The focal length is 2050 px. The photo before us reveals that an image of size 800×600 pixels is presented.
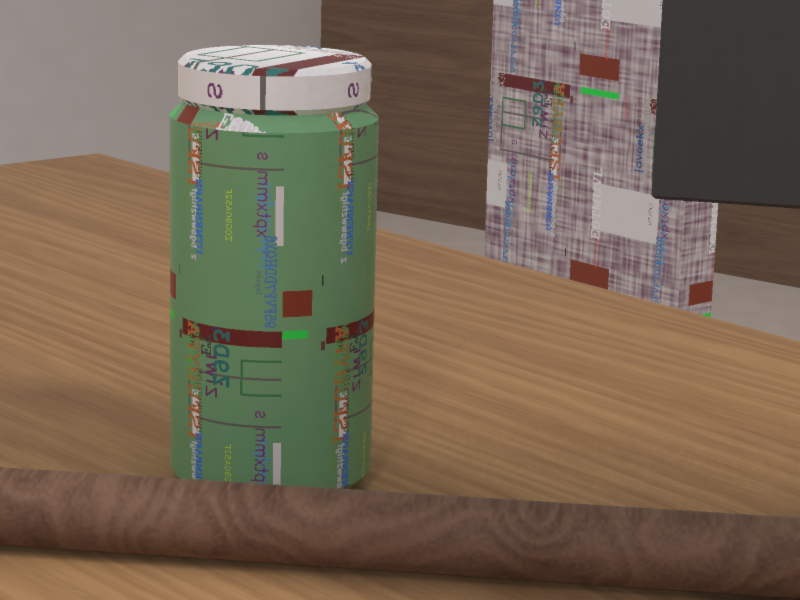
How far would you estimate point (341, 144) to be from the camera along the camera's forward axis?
0.67 metres

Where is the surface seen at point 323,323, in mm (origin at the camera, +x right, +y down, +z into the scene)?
(-26, 8, 685)

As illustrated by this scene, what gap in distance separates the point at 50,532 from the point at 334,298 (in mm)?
121

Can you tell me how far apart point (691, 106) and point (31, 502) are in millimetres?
251

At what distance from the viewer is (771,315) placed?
3.56 m

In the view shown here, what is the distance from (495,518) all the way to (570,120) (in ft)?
5.47

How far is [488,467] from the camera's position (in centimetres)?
74.8

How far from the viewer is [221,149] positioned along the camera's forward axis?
66.9cm

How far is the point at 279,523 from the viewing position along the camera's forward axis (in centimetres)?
63.7

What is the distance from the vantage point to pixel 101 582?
2.078ft

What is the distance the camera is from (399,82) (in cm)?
423.1

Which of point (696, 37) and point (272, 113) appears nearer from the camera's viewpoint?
point (696, 37)

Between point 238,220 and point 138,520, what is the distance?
10.4 cm

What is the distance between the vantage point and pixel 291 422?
2.261 ft

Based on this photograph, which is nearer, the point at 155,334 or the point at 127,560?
the point at 127,560

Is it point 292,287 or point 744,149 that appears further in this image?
point 292,287

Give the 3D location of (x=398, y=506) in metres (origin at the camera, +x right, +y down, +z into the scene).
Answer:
(0.000, 0.064, 0.636)

